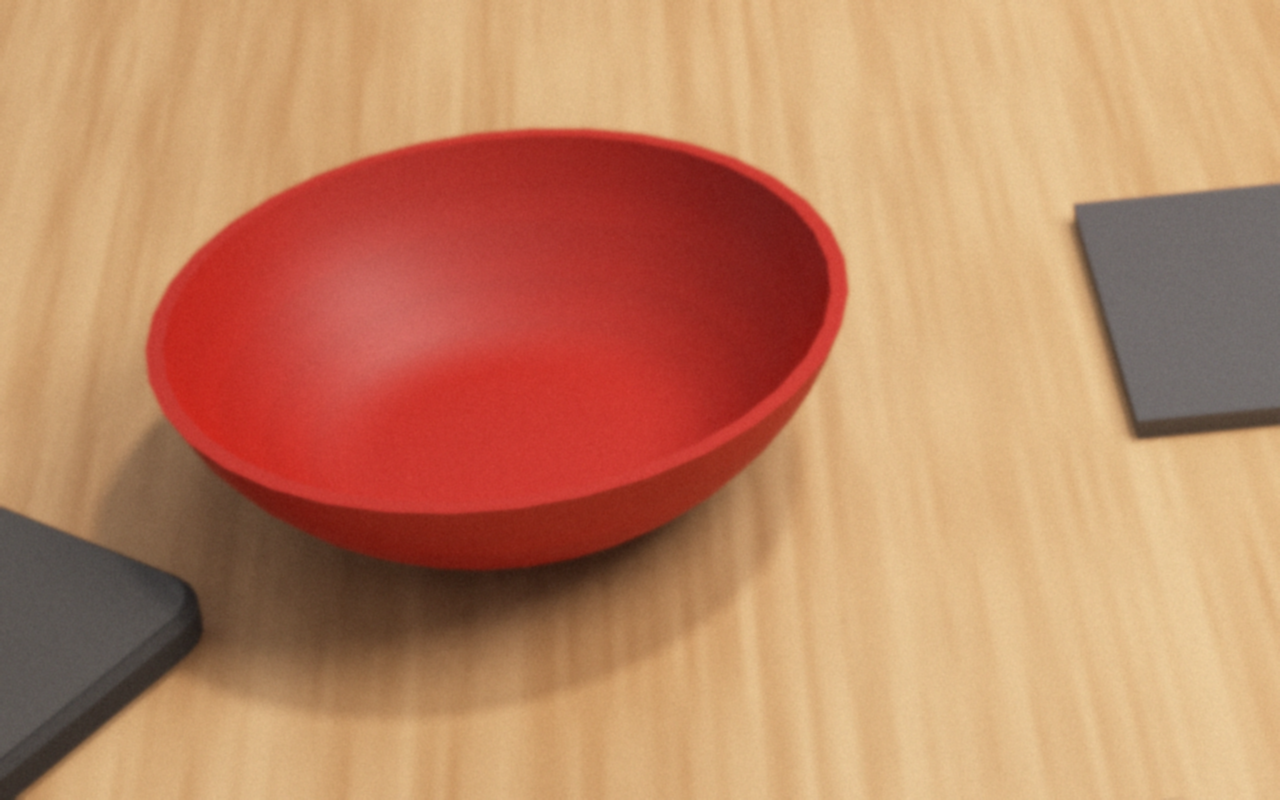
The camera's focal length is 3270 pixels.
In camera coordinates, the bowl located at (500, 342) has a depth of 589 mm.
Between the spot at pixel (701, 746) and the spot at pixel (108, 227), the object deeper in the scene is the spot at pixel (108, 227).
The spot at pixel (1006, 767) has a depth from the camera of 489 mm.
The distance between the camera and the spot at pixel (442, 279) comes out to 593 mm.
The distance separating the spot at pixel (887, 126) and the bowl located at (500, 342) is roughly 105 mm.
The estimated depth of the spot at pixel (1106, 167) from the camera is 629 mm.
